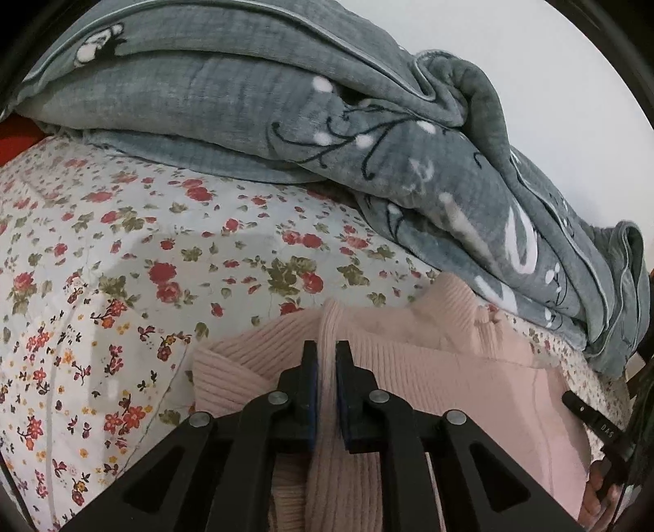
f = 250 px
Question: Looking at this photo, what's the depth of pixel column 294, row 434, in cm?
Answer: 6.3

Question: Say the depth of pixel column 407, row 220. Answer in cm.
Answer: 24.8

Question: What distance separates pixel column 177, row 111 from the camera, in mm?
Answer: 158

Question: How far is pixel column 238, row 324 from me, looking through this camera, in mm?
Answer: 137

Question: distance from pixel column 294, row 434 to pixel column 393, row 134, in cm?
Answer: 22.0

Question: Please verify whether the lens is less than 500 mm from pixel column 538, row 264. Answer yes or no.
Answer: yes

